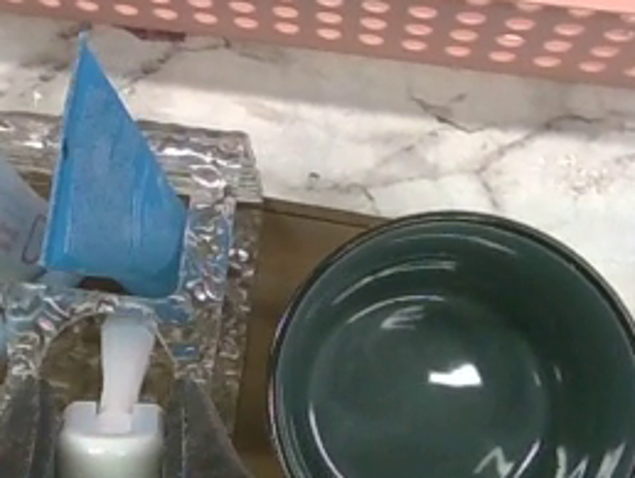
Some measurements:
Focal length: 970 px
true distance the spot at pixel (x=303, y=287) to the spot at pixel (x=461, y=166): 14.0 cm
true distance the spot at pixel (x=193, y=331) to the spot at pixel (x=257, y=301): 8.2 cm
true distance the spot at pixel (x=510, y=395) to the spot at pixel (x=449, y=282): 5.1 cm
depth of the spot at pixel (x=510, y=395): 31.4 cm
